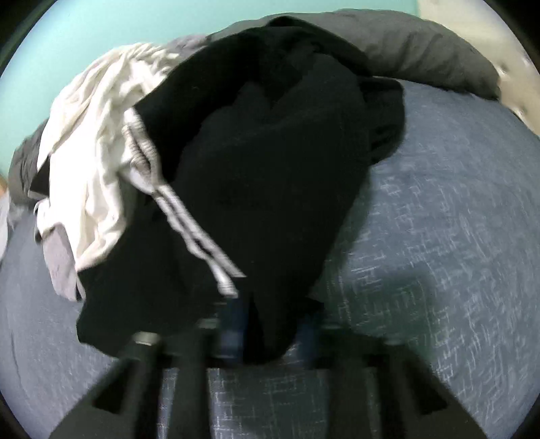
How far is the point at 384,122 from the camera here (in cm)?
17.1

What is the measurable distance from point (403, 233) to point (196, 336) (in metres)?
0.14

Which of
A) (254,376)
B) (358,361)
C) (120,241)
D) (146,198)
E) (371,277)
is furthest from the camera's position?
(146,198)

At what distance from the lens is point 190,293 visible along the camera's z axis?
0.388ft

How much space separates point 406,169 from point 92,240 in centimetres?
29.8

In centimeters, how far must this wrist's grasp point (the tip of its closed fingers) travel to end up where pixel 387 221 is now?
9.7

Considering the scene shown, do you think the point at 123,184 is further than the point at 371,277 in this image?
Yes

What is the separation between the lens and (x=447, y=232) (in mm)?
118

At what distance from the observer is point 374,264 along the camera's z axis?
0.12 metres

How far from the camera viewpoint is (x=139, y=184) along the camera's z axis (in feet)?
0.57

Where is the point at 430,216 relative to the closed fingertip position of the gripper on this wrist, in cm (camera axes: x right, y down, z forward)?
(12.7, -5.0, 0.1)

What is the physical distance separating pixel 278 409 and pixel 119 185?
212 millimetres

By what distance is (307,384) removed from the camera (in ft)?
0.29

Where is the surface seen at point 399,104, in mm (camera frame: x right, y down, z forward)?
(167, -167, 193)

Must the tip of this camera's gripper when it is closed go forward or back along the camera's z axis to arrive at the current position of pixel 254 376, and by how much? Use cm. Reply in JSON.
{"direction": "back", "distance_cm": 3.3}

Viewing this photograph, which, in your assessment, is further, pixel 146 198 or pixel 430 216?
pixel 146 198

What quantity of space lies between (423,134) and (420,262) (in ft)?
0.63

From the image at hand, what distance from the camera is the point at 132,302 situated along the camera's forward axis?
118mm

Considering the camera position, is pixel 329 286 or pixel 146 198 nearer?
pixel 329 286

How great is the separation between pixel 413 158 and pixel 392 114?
60 mm

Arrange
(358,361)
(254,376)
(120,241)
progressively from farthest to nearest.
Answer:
(120,241)
(254,376)
(358,361)

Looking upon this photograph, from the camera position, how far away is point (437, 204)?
0.13m

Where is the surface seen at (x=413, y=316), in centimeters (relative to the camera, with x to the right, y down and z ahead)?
(8.6, 4.9, 9.5)

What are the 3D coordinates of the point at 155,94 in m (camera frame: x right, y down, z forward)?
(-0.082, -0.099, 0.107)

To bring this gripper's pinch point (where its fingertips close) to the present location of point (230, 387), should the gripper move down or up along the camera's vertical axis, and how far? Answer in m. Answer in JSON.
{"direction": "down", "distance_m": 0.051}

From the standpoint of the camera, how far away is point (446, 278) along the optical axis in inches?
3.95

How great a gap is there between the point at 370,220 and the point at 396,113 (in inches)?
6.35
